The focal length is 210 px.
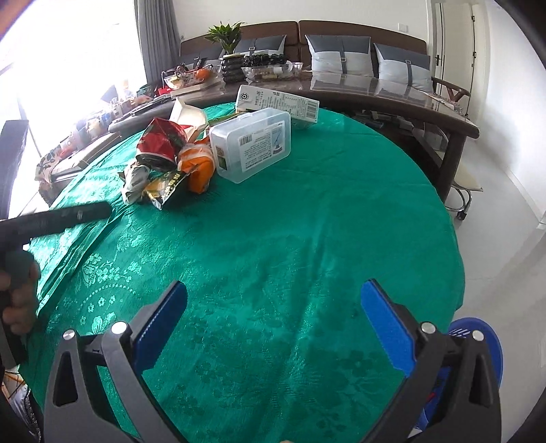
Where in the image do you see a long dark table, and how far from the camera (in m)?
[393, 99], 0.402 m

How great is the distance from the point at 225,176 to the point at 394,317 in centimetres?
19.0

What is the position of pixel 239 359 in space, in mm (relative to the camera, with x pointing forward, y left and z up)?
(94, 17, -71)

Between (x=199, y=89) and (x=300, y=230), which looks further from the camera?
(x=199, y=89)

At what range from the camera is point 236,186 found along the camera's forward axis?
20.4 centimetres

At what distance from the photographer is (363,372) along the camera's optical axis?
0.083 meters

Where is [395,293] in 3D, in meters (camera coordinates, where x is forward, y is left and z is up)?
(0.113, -0.078, -0.043)

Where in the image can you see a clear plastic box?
(252, 142)

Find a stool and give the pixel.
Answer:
(468, 184)

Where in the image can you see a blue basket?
[494,353]

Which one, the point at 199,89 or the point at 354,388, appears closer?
the point at 354,388

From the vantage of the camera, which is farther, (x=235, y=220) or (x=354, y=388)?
(x=235, y=220)

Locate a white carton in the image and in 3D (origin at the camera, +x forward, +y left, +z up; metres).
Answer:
[279,104], at (0.255, -0.010, 0.168)

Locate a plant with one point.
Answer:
(229, 34)

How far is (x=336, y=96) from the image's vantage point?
0.421 metres

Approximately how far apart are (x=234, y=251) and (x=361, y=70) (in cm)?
194.0

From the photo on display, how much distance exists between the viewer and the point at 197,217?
6.94 inches

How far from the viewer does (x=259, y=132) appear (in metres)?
0.192

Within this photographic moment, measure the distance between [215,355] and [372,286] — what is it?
0.299 feet

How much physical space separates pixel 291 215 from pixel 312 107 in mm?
193

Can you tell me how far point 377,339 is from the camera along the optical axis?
0.312 ft

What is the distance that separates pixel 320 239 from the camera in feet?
0.489

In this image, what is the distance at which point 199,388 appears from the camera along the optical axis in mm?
82
